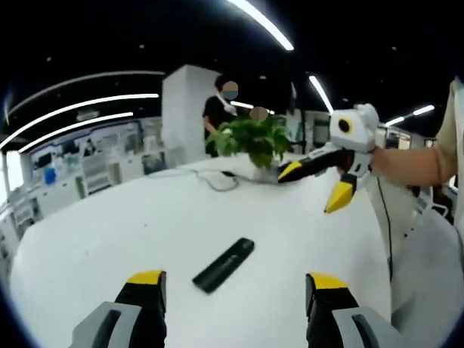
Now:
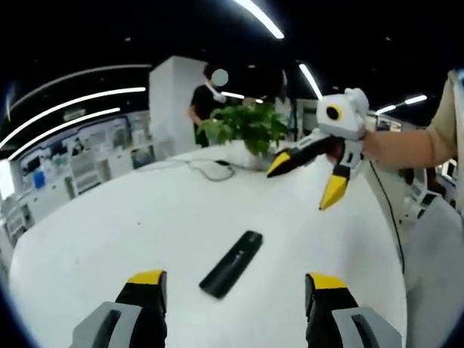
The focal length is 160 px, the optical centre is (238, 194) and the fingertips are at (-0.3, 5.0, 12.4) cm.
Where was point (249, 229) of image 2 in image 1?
[243, 237]
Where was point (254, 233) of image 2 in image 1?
[248, 240]
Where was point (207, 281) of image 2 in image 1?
[200, 278]
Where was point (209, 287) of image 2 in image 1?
[202, 283]
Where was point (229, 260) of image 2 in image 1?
[221, 262]
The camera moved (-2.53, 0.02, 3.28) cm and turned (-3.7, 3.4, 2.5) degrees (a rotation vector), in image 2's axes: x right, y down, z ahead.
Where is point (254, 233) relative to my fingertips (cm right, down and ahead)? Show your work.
In image 1: (248, 240)
Lens distortion: small
With the camera's turn undone = (248, 240) rotated by (3.7, -3.4, -2.5) degrees = (240, 229)
Shift in x = 240 - 254 = -14 px
Pixels from centre = 240 - 238 = 2 px
Depth = (focal length * move right - pixels from centre * move ahead) / shift = (160 * (-2.53) - 2 * 3.28) / (-14) = (-404.8 - 6.56) / (-14) = -411.36 / (-14) = 29.4 cm
Right of the camera = (x - centre x) * depth / focal length = (254 - 238) * 29.4 / 160 = 2.9 cm
Down from the camera = (y - centre y) * depth / focal length = (233 - 194) * 29.4 / 160 = 7.2 cm
Offset = (right, down, depth) - fingertips = (2.9, 7.2, 29.4) - (-0.3, 5.0, 12.4) = (3.2, 2.2, 17.0) cm
Between the fingers? no
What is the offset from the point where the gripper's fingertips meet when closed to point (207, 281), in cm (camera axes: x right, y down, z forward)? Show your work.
In image 1: (200, 278)
Lens distortion: too large to triangulate
Depth by eye ≈ 20.4 cm
Right of the camera ≈ -4.4 cm
Down from the camera ≈ 12.6 cm
Offset = (right, down, depth) - fingertips = (-4.4, 12.6, 20.4) - (-0.3, 5.0, 12.4) = (-4.1, 7.6, 8.0) cm
Between the fingers? no
